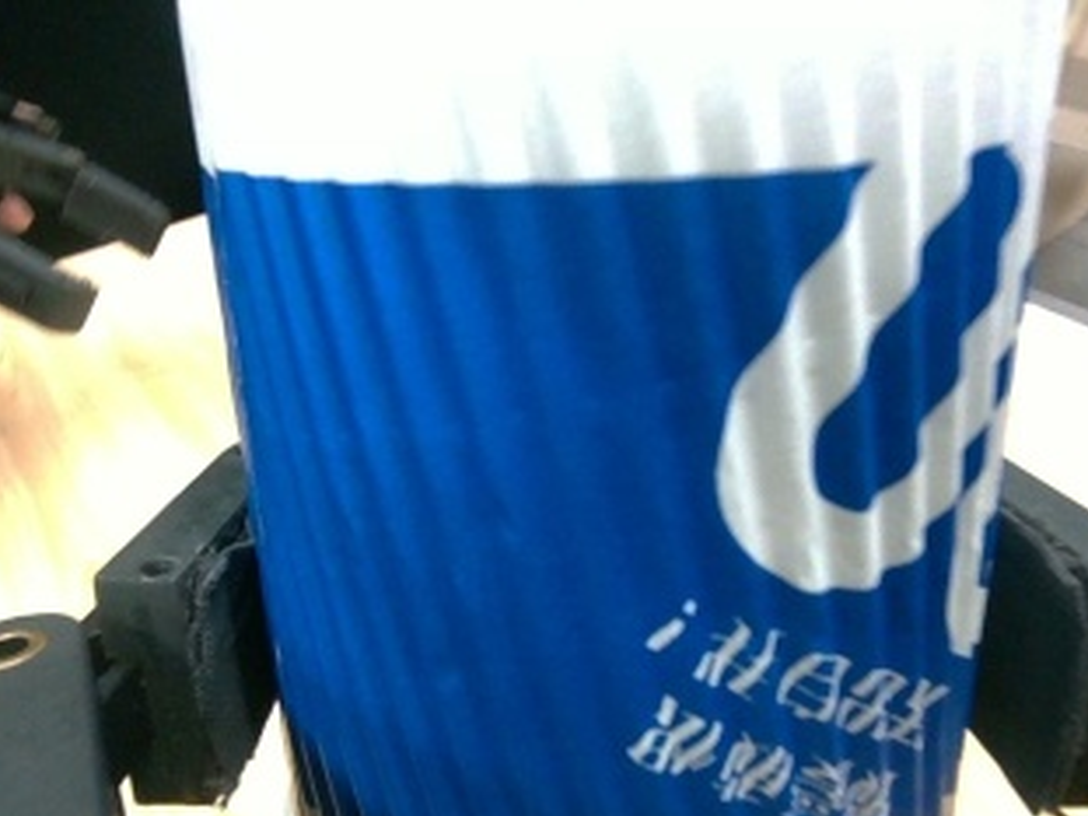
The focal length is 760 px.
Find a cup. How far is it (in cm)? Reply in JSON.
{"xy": [582, 436], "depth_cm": 4.7}
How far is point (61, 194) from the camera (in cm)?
32.4
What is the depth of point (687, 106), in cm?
4.2
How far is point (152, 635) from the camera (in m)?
0.07
